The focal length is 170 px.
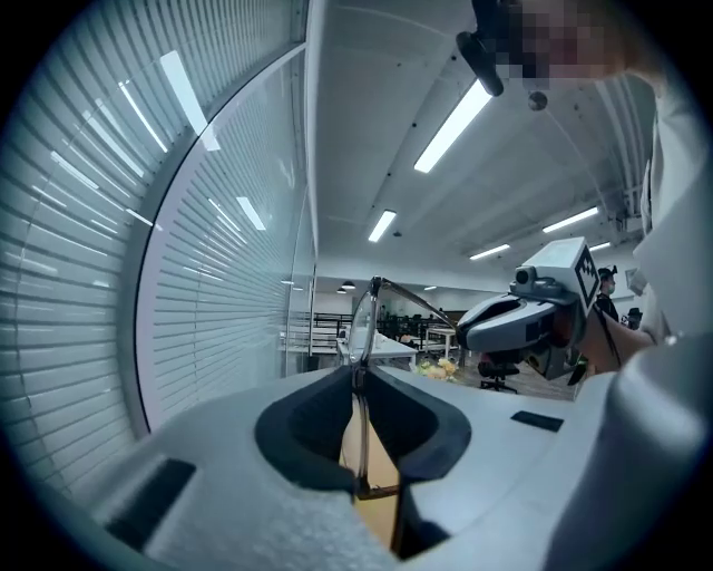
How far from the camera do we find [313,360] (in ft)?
10.417

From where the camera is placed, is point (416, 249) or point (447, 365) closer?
point (447, 365)

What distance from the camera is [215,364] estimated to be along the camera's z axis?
354 mm

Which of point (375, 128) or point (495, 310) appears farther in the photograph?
point (375, 128)

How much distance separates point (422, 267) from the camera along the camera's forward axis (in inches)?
206.24

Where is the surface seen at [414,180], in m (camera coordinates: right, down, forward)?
(1.151, -2.032, 2.885)

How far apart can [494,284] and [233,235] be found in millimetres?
7838

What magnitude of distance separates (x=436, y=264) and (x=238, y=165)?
5.795 meters

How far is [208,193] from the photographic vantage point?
0.908 feet

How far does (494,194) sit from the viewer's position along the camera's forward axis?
2.748 metres

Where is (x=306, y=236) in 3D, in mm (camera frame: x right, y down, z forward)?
(-586, -563, 1929)

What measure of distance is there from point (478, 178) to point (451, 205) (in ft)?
3.196

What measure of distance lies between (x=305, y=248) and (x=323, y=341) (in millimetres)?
3729

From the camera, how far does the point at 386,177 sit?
2940 mm

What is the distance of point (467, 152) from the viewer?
2.007 metres

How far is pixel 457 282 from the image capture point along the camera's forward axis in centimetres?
541.0

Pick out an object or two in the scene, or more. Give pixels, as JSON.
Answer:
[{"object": "wire-framed glasses", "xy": [358, 325]}]

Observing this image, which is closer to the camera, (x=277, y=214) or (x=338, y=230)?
(x=277, y=214)
